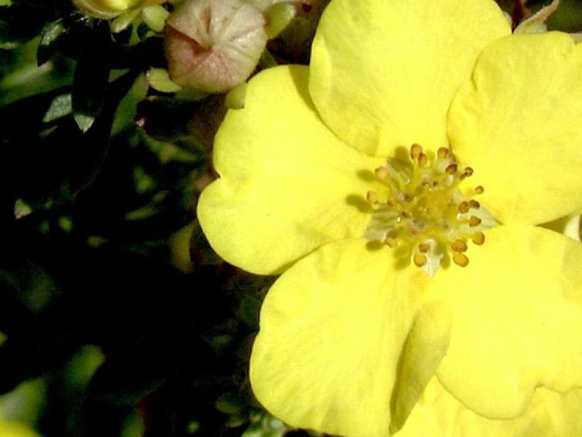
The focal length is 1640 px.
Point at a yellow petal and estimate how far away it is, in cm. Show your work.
Position in the image: (280, 179)
Endpoints: (272, 272), (293, 66)
Apparent size = √((293 − 272)² + (272 − 66)²) = 207 px
Real size ≈ 1.3 cm
Distance from the camera = focal length × real size / apparent size = 1640 × 1.3 / 207 = 10.3 cm
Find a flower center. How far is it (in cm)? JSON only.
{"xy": [428, 209], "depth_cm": 10.7}
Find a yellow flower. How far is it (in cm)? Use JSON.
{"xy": [418, 210], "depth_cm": 10.7}
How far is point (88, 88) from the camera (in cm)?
10.8
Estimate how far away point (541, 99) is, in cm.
10.3
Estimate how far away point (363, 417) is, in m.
0.10
